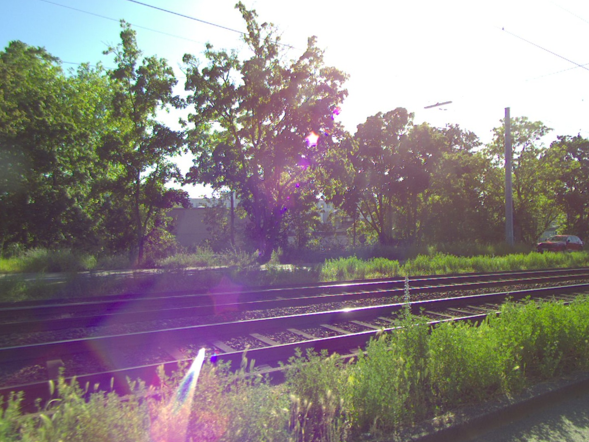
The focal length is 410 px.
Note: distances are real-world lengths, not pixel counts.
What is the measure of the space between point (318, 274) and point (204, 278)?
360 centimetres

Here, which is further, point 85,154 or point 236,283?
point 85,154

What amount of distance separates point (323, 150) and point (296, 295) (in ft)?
35.9

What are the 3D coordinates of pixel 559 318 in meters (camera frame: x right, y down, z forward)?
(2.82, 1.00, 4.50)

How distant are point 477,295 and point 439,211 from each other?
26.4m

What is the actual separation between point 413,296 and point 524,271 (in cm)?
965

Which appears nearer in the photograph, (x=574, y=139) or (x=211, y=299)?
(x=211, y=299)

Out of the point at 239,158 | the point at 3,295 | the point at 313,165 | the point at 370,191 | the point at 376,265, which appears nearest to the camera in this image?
the point at 3,295

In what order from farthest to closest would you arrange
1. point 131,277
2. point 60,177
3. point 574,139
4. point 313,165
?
point 574,139
point 60,177
point 313,165
point 131,277

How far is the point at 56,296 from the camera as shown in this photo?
8.02 m

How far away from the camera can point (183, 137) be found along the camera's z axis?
1644 centimetres

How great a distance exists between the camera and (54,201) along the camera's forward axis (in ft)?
69.4

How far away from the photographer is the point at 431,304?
345 inches

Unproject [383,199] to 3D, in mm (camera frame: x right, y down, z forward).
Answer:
(8539, -1995, 39974)

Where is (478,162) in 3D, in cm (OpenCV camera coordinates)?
(1843, -561, 4213)

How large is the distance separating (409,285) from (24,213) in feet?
64.5

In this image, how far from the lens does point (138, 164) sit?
16.0 metres

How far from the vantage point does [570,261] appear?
2036 cm

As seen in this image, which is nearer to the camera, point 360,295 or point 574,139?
point 360,295

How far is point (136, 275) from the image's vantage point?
953 centimetres

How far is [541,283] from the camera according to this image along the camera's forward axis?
40.8ft

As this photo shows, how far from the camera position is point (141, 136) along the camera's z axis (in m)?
15.0

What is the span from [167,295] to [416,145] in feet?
102
